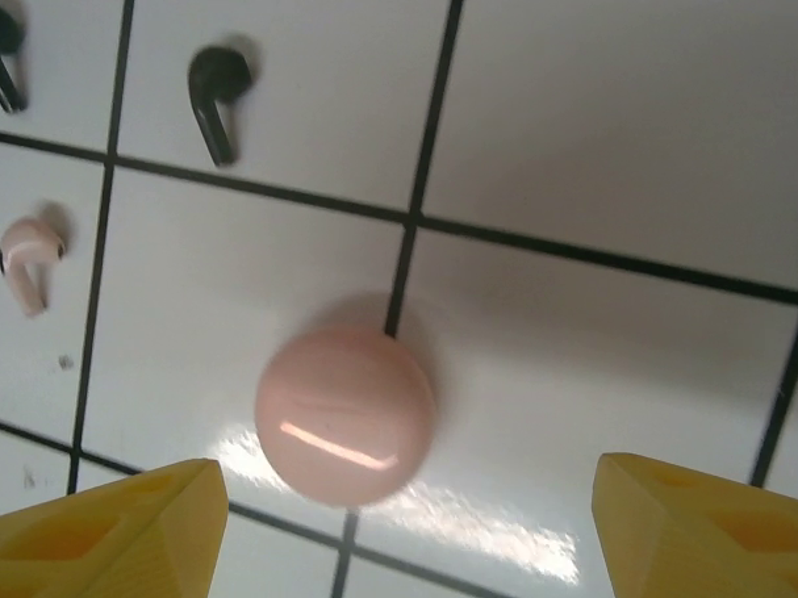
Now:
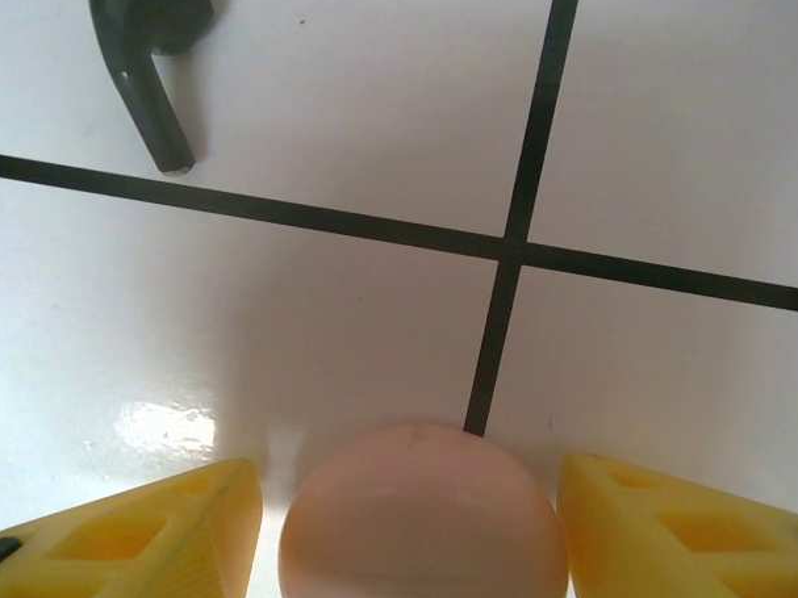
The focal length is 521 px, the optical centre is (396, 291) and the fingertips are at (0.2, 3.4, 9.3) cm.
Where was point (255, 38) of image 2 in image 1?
[271, 95]
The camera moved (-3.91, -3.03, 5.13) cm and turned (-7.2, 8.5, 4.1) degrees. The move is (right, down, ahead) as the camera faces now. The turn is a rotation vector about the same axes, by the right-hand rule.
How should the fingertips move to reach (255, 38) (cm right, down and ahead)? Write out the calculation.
In image 1: (271, 95)
Lens distortion: small
Without the rotation = (271, 95) rotated by (7.2, -8.5, -4.1) degrees = (157, 17)
Shift in x = 157 − 255 = -98 px
Pixels from centre = 157 − 396 = -239 px
Depth = (focal length × move right − pixels from centre × move ahead) ÷ shift = (521 × (-3.91) − (-239) × 5.13) ÷ (-98) = (-2037.11 − (-1226.07)) ÷ (-98) = -811.04 ÷ (-98) = 8.3 cm
Right of the camera = (x − centre x) × depth ÷ focal length = (255 − 396) × 8.3 ÷ 521 = -2.2 cm
Down from the camera = (y − centre y) × depth ÷ focal length = (38 − 291) × 8.3 ÷ 521 = -4.0 cm
Offset = (right, down, depth) − fingertips = (-2.2, -4.0, 8.3) − (0.2, 3.4, 9.3) = (-2.4, -7.4, -1.0) cm
Would the fingertips close on that exact spot? no
